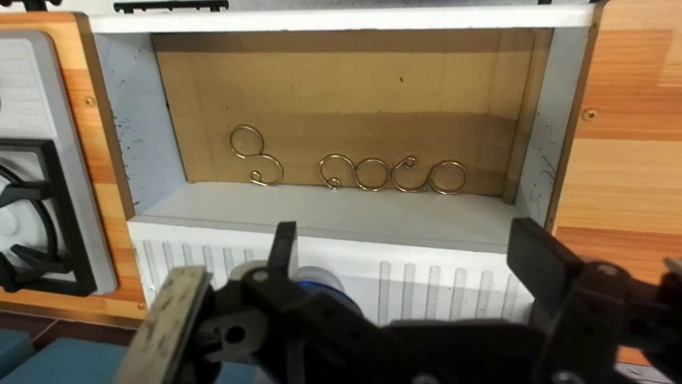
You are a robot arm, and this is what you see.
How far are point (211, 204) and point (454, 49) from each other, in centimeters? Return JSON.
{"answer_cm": 25.5}

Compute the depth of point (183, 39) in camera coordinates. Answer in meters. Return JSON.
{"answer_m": 0.357}

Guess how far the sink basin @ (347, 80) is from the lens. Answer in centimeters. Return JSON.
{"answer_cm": 34.8}

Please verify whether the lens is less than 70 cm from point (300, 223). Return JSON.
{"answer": true}

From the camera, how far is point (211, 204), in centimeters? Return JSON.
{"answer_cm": 36.8}

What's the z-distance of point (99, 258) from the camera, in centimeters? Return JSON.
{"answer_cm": 33.8}

